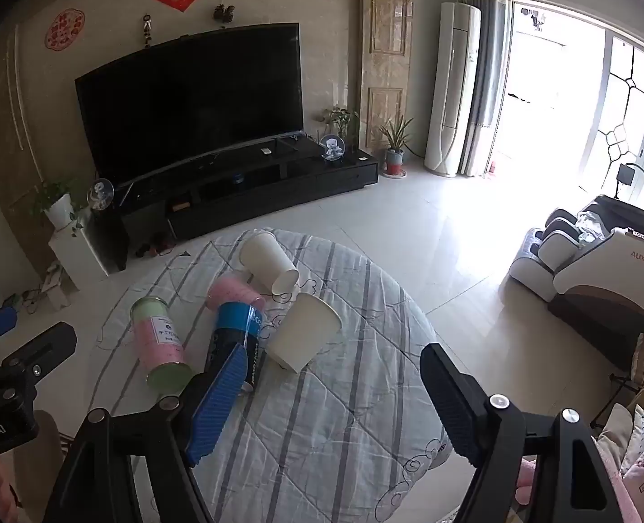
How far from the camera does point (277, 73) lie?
4.923 feet

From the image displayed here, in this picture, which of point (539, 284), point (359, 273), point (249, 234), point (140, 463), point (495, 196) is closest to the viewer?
point (140, 463)

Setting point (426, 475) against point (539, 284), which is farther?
point (539, 284)

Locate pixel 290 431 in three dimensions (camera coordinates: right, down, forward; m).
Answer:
(-0.039, 0.201, 0.286)

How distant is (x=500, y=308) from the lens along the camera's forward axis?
1284 mm

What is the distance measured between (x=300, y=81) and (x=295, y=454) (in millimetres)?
1971

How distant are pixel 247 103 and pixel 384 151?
1.342m

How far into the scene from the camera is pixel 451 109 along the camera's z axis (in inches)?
79.92

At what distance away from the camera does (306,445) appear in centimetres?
27.3

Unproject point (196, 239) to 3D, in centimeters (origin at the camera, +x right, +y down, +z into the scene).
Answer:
(-84.4, -15.2, 173.7)

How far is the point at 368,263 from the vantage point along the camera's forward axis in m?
0.496

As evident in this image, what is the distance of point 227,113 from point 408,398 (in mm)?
1833

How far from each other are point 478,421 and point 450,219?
2065mm

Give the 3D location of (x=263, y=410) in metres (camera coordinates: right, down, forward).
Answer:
(-0.074, 0.184, 0.307)

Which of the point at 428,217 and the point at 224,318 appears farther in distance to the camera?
the point at 428,217

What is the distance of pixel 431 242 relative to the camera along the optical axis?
1688 millimetres

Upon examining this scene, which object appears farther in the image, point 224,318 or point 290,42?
point 290,42

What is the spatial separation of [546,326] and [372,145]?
1.982 m

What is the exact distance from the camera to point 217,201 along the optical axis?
166.5cm

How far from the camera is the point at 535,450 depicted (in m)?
0.051

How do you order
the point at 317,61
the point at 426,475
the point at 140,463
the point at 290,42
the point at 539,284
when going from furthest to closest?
1. the point at 317,61
2. the point at 290,42
3. the point at 539,284
4. the point at 426,475
5. the point at 140,463

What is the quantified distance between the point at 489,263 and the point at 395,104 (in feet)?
5.167

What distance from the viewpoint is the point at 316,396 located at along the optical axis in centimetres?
32.1
